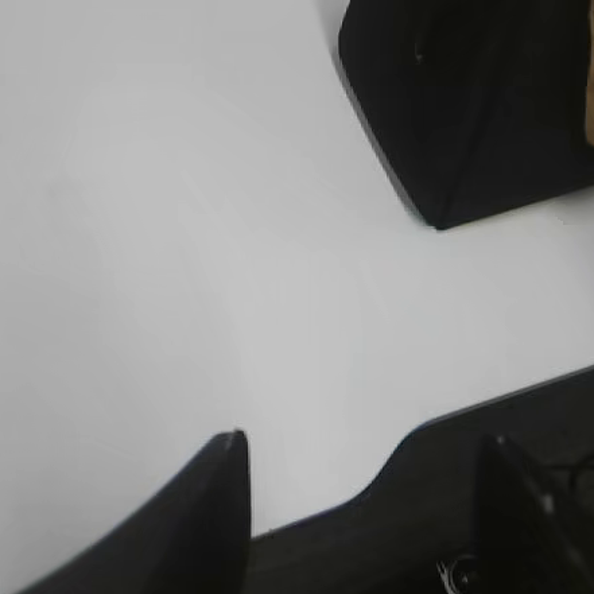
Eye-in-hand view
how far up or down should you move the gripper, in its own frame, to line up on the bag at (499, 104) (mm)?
Up by 50mm.
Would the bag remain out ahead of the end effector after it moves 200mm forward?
Yes.
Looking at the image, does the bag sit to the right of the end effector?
Yes.
